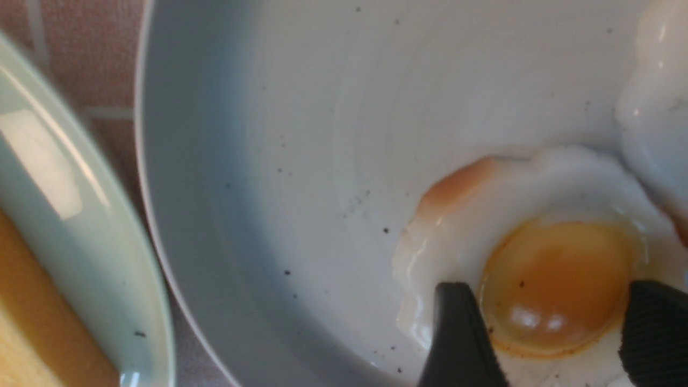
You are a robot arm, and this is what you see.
the surface at (522, 364) camera distance = 13.2 centimetres
measured distance the surface at (339, 211) to the surface at (522, 364) = 6.5 centimetres
the surface at (387, 21) ↔ the surface at (148, 336) distance = 9.6 centimetres
the surface at (324, 81) depth from viewpoint = 11.0 centimetres
measured depth of the surface at (387, 21) = 10.7 centimetres
estimated depth of the surface at (148, 336) = 12.4 centimetres
